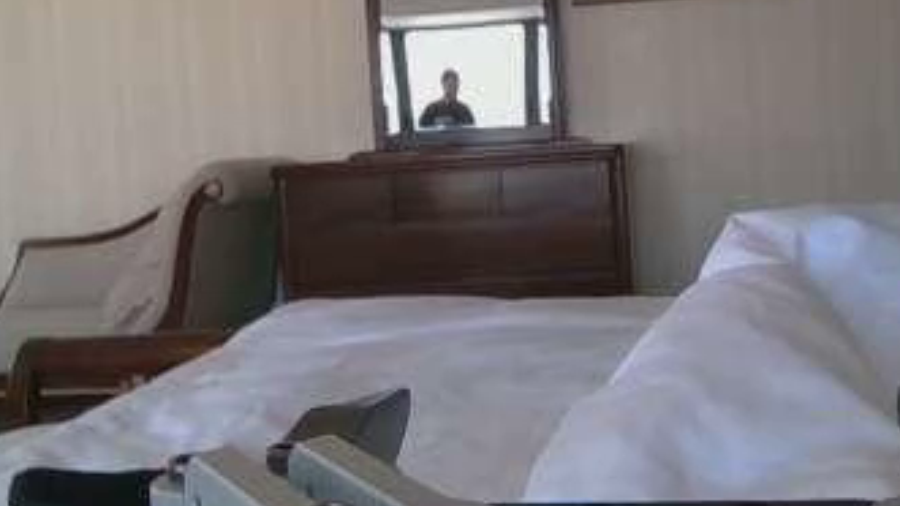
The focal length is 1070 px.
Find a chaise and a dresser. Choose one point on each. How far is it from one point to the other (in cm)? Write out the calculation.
Chaise: at (112, 306), depth ≈ 352.2 cm
Dresser: at (504, 218), depth ≈ 343.9 cm
Difference in the image plane ≈ 133.4 cm
Depth difference = 352.2 - 343.9 = 8.3 cm
Straight-line distance = √(difference in the image plane² + depth difference²) = √(133.4² + 8.3²) = 133.7 cm
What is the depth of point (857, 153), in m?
3.81
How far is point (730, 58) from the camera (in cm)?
384.5
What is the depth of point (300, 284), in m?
3.50
